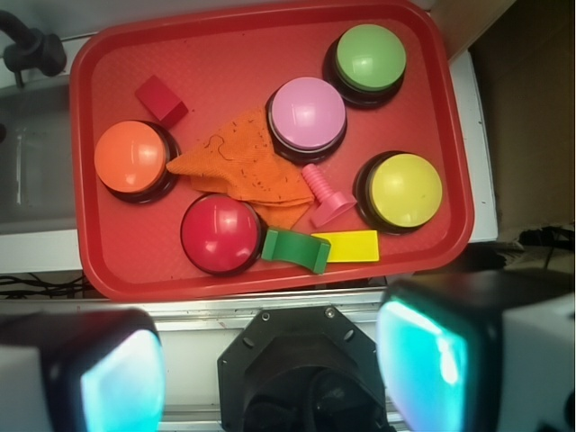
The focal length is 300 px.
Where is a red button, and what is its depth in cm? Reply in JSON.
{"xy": [220, 232], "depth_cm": 27.0}
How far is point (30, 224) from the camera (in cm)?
30.4
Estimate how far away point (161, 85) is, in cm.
29.7
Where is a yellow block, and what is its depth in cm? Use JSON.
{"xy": [352, 246], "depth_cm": 29.2}
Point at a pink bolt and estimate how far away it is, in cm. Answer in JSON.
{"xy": [325, 194], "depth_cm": 28.5}
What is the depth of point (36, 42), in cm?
28.7
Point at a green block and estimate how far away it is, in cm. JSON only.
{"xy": [297, 247], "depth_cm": 27.9}
